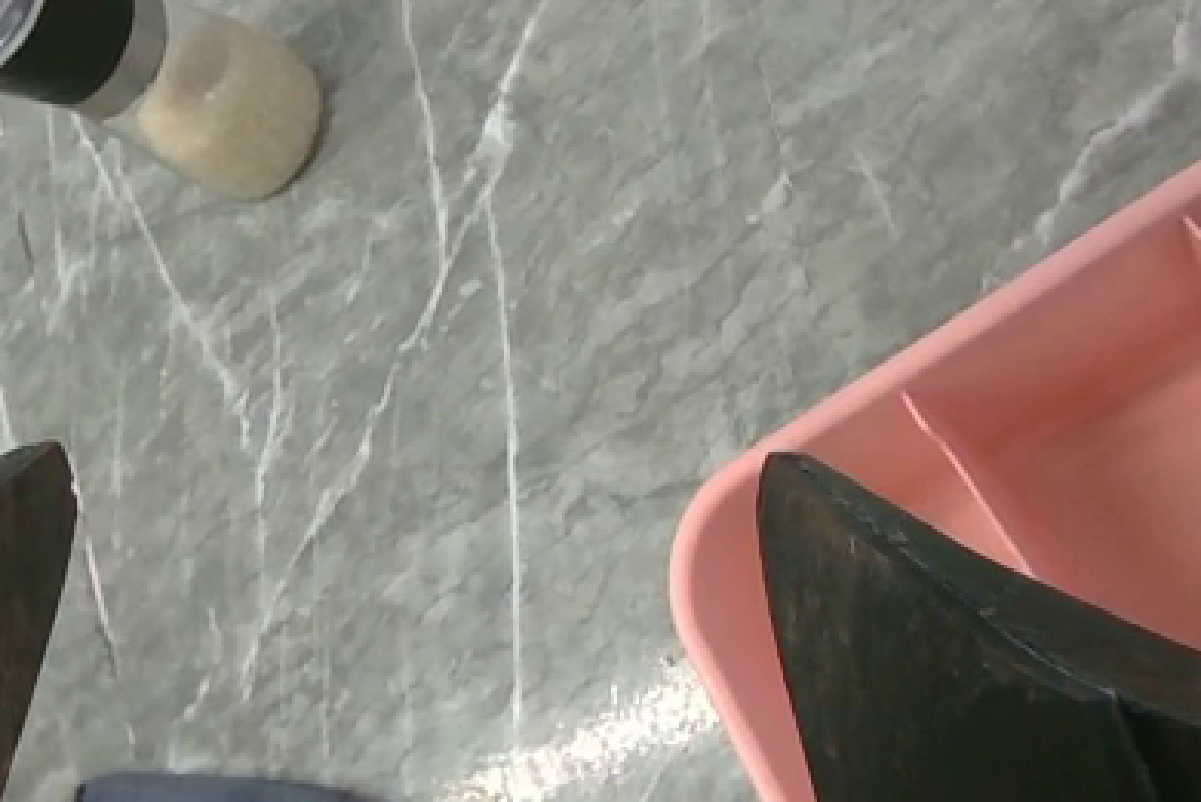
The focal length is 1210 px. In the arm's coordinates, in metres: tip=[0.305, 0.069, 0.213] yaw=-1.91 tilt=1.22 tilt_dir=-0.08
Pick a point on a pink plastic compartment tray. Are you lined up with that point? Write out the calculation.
Pink plastic compartment tray: at (1159, 428)
Going straight down, the gripper lands at: (900, 575)
Offset right in the picture ≈ 0.062 m
Offset up in the picture ≈ 0.031 m
Picture right, in the arm's axes = (cos(yaw), sin(yaw)) = (cos(-1.91), sin(-1.91)) = (-0.333, -0.943)
Picture up, in the arm's axes = (-sin(yaw), cos(yaw)) = (0.943, -0.333)
Move = offset right × picture right + offset up × picture up = 0.062 × (-0.333, -0.943) + 0.031 × (0.943, -0.333) = (0.009, -0.069) m
New position = tip + move = (0.305, 0.069) + (0.009, -0.069) = (0.314, 0.000) m
Length of the move = √(0.009² + (-0.069)²) = 0.070 m
Lined up (within 0.02 m)? 0.070 ≥ 0.02, so no
